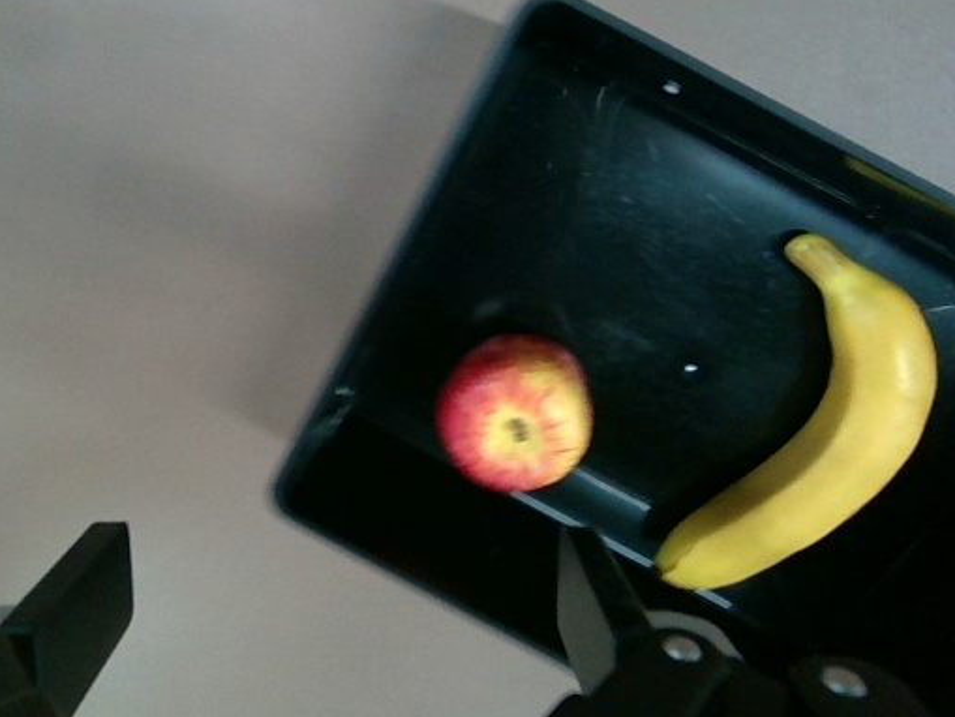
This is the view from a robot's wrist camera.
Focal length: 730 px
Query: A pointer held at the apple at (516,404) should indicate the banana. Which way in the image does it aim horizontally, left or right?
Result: Right
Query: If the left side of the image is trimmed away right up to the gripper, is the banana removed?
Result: No
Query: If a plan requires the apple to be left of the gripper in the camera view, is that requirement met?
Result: No
